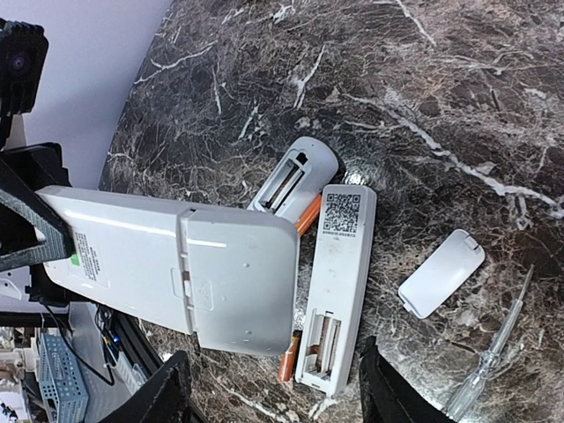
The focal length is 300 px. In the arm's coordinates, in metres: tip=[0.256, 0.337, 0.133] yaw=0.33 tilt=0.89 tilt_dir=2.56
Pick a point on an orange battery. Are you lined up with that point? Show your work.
Orange battery: at (291, 361)
Where the gripper would land, going straight down: (385, 317)
Gap right in the image ≈ -0.076 m
Gap up in the image ≈ -0.039 m
Image right, in the arm's axes = (cos(yaw), sin(yaw)) = (cos(0.33), sin(0.33)) = (0.946, 0.324)
Image up, in the arm's axes = (-sin(yaw), cos(yaw)) = (-0.324, 0.946)
Move = gap right · image right + gap up · image up = -0.076 · (0.946, 0.324) + (-0.039) · (-0.324, 0.946) = (-0.059, -0.062) m
New position = tip + move = (0.256, 0.337) + (-0.059, -0.062) = (0.197, 0.275) m
Distance to move = √((-0.059)² + (-0.062)²) = 0.086 m
Lined up (within 0.02 m)? 0.086 ≥ 0.02, so no
